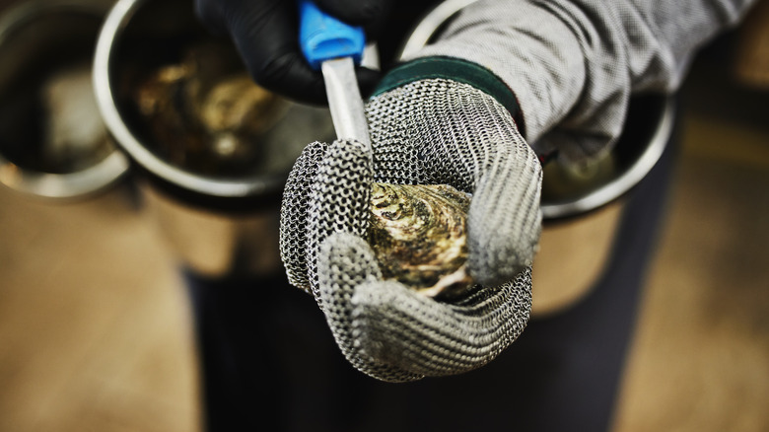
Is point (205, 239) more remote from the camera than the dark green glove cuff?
yep
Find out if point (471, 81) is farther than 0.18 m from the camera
yep
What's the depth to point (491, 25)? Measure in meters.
0.481 m
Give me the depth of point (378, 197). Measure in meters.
0.385 m
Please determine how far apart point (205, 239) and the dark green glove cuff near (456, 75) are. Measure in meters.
0.272 m
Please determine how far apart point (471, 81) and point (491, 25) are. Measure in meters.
0.051 m
